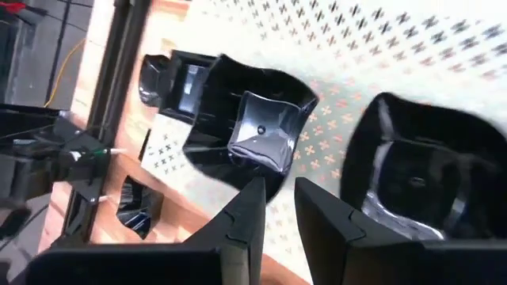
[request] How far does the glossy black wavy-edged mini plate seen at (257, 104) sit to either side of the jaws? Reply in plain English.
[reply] 1.1 centimetres left to line up with the glossy black wavy-edged mini plate seen at (257, 104).
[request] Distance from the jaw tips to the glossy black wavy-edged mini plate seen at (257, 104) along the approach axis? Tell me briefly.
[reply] Around 8.9 centimetres to go.
